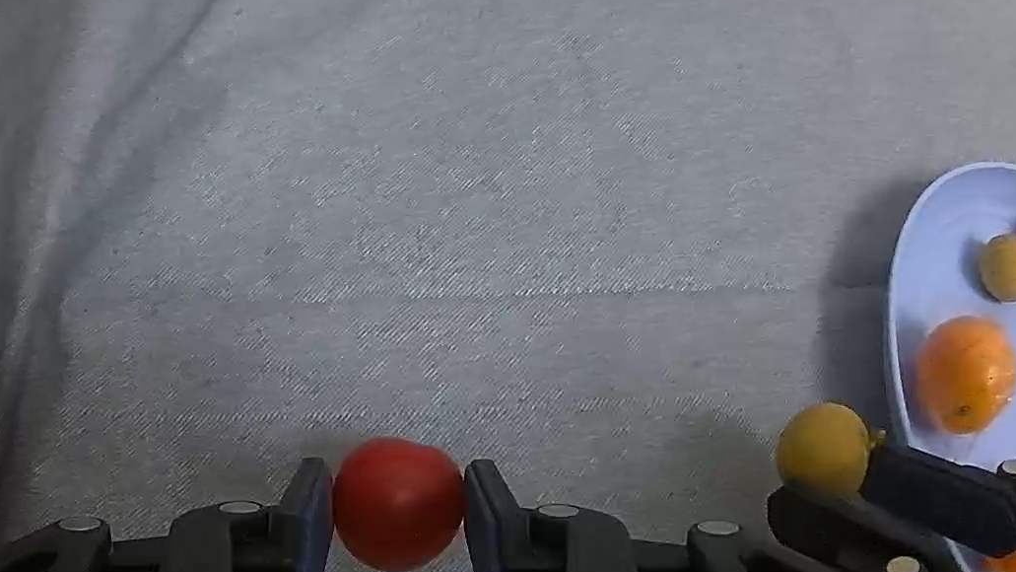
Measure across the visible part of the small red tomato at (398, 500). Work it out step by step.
True span ≈ 2.7 cm
Edges: (398, 439), (398, 570)
Span in the image = 570 - 439 = 131 px
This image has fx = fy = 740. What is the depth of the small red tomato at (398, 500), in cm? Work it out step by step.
Depth = focal length * true span / span in the image = 740 * 2.7 / 131 = 15.3 cm
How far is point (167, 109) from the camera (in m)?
0.263
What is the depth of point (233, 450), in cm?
21.1
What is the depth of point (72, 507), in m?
0.201
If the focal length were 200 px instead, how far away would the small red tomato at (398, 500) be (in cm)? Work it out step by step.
Depth = focal length * true span / span in the image = 200 * 2.7 / 131 = 4.1 cm
